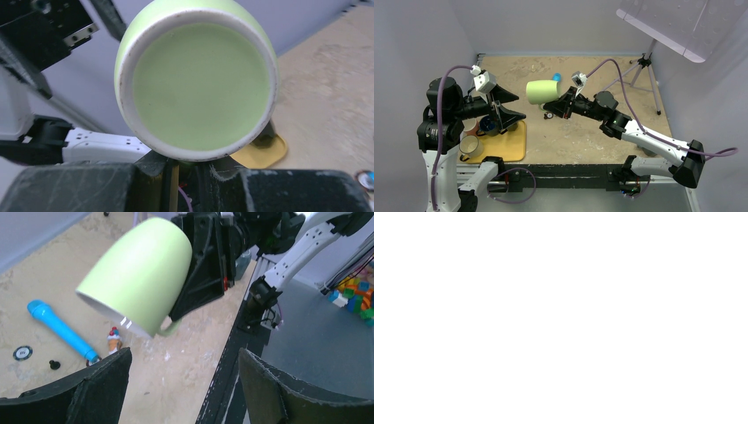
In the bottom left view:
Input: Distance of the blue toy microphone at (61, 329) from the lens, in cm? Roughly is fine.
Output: about 54 centimetres
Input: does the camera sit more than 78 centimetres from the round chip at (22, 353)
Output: no
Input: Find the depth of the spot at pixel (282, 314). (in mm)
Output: about 724 millimetres
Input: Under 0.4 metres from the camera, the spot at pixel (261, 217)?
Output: yes
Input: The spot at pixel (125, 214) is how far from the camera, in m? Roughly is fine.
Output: about 0.88 metres
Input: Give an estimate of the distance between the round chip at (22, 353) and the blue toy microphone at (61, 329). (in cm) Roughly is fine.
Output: about 11 centimetres
